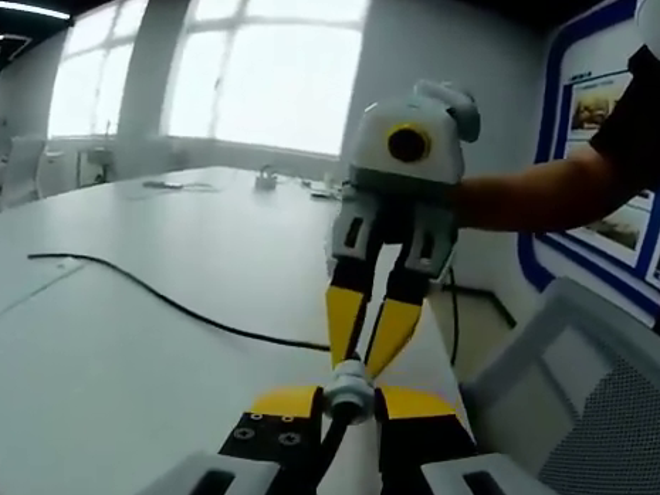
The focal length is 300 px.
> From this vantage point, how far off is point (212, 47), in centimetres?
217.0 centimetres
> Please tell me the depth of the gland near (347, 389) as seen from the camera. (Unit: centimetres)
11.0 centimetres
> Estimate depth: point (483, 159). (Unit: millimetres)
2061 millimetres
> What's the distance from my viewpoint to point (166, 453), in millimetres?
160 millimetres
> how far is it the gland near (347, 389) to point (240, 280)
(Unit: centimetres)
37.2 centimetres
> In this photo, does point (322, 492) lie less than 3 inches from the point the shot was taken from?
No
